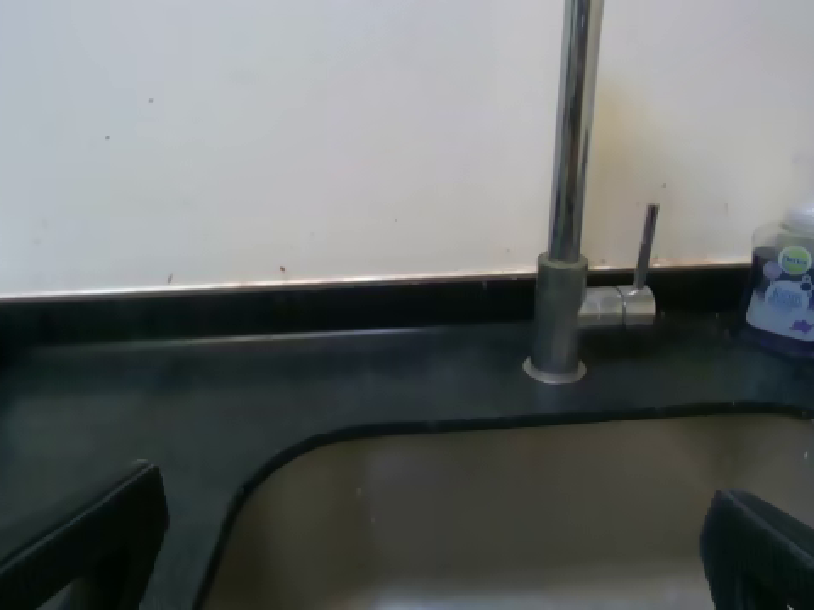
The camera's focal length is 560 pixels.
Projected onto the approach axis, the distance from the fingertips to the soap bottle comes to 13 inches.
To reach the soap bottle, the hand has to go right.
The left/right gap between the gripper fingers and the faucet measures 4 inches right.
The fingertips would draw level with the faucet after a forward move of 11 inches.
